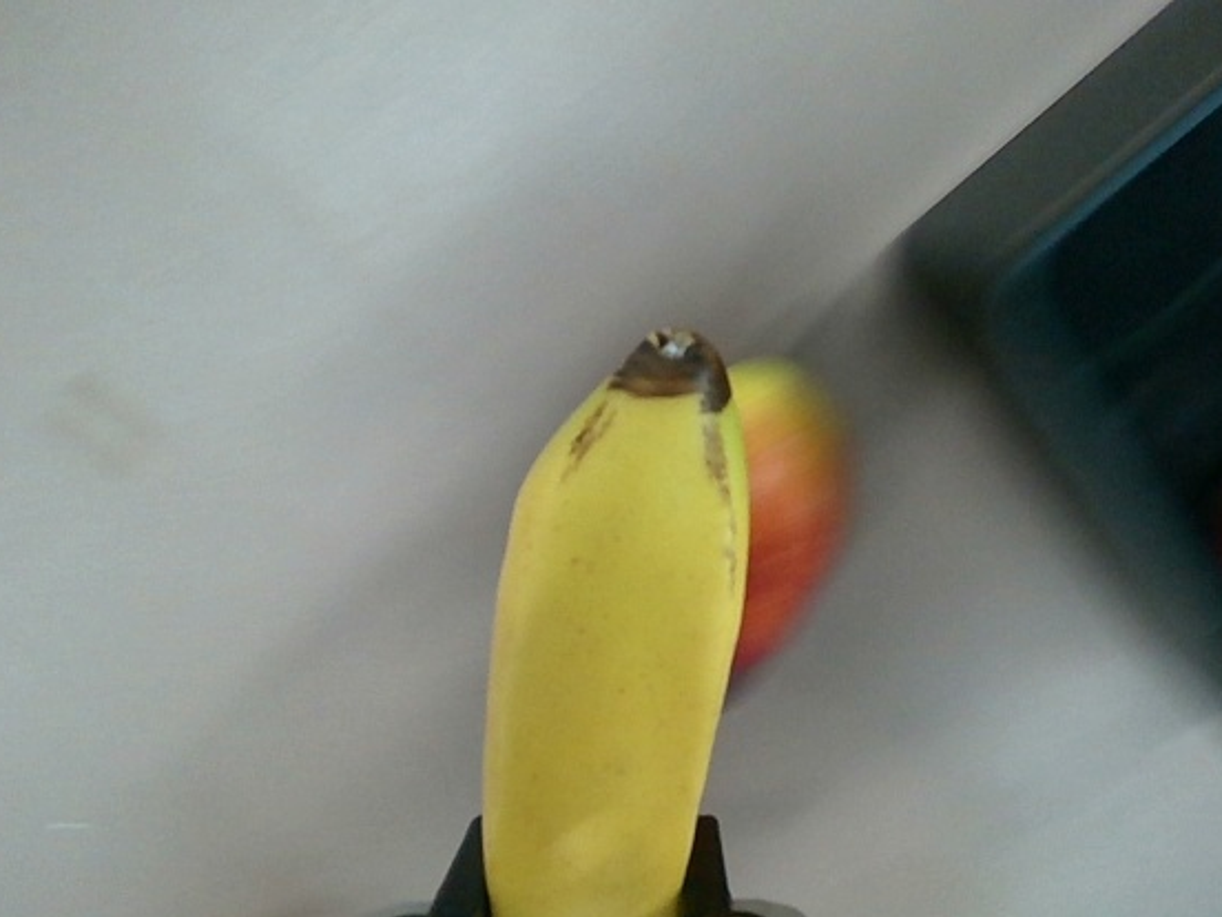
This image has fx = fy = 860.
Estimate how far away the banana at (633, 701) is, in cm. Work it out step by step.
Actual size ≈ 3.6 cm
Edge pixels: (490, 677), (717, 715)
Apparent size = √((717 - 490)² + (715 - 677)²) = 230 px
Distance from the camera = focal length × actual size / apparent size = 860 × 3.6 / 230 = 13.5 cm
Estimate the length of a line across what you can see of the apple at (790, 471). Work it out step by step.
Actual size ≈ 9.1 cm
Edge pixels: (790, 362), (792, 627)
Apparent size = √((792 - 790)² + (627 - 362)²) = 265 px
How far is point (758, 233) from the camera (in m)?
0.276
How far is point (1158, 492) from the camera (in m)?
0.328
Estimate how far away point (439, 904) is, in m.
0.128
